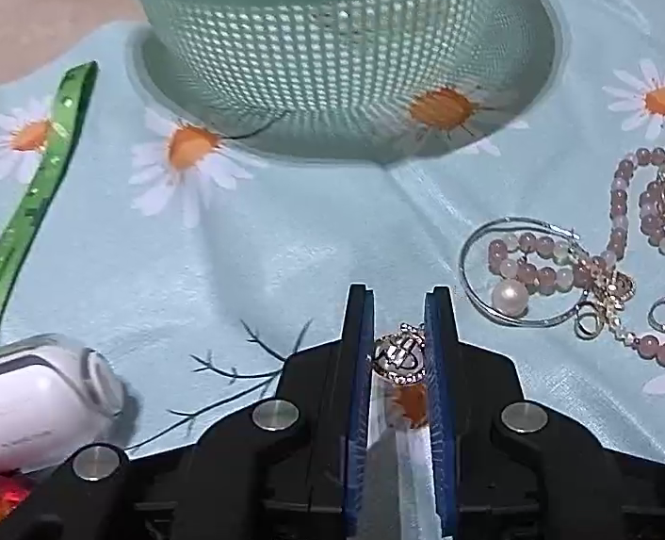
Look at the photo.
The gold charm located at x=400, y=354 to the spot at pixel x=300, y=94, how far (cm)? 11.3 cm
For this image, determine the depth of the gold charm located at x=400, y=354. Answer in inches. 6.3 in
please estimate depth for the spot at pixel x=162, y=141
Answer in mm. 224 mm
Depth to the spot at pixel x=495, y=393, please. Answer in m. 0.093 m
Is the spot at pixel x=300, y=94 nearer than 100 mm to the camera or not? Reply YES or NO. NO
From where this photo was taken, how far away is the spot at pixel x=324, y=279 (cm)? 18.2 cm
